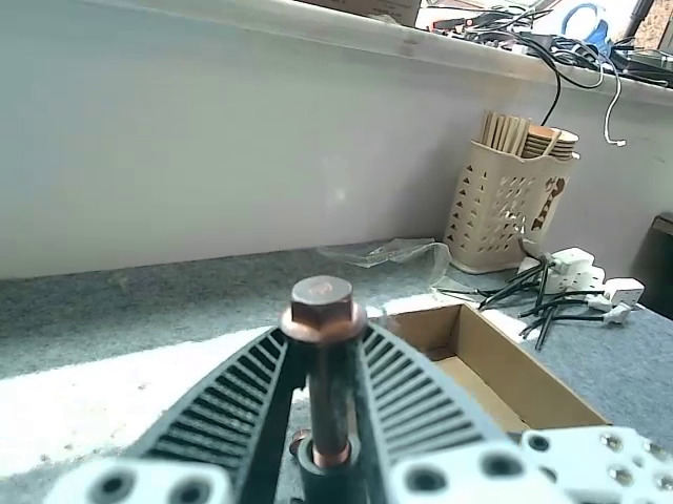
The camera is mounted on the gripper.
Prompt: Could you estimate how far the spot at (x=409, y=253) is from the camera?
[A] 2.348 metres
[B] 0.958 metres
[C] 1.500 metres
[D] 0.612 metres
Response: D

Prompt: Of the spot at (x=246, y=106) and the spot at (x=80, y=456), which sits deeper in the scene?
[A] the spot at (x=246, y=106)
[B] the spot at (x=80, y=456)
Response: A

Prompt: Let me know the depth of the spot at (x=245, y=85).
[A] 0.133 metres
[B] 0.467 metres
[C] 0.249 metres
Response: B

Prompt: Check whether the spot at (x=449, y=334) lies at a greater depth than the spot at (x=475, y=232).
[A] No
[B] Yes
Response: A

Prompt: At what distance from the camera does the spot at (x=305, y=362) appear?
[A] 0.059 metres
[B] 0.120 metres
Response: B

